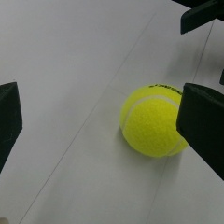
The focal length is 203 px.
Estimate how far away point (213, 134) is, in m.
0.079
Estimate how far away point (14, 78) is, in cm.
22.9
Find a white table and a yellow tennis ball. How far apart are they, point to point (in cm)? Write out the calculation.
White table: pixel (29, 46), depth ≈ 25.8 cm
Yellow tennis ball: pixel (150, 120), depth ≈ 16.2 cm
Difference in the image plane ≈ 15.4 cm
Depth difference = 25.8 - 16.2 = 9.6 cm
Straight-line distance = sqrt(difference in the image plane^2 + depth difference^2) = sqrt(15.4^2 + 9.6^2) = 18.1 cm
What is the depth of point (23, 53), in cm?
25.0
